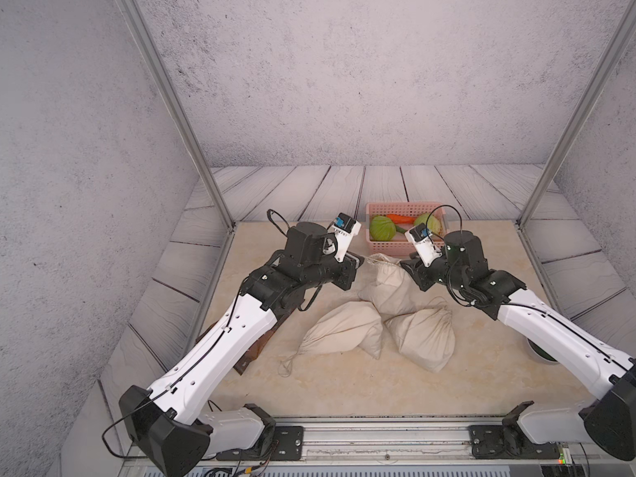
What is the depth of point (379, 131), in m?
0.988
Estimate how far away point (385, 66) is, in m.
0.850
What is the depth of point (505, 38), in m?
0.795
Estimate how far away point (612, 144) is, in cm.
82.7
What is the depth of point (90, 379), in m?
0.627
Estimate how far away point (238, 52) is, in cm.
81.9
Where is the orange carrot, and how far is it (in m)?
(395, 217), 1.231 m
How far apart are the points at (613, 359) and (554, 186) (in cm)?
80.9
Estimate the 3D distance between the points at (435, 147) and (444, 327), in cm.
57.8
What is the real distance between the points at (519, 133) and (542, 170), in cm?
18.9
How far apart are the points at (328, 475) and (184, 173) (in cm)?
93.8
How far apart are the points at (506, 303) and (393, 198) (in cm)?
71.9
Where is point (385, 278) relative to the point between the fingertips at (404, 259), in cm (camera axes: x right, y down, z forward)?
-5.0, 4.7, -0.8
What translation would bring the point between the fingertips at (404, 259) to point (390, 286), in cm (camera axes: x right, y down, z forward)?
-3.6, 7.2, 1.2
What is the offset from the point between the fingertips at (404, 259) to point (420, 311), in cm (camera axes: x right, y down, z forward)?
5.5, 15.0, 7.8
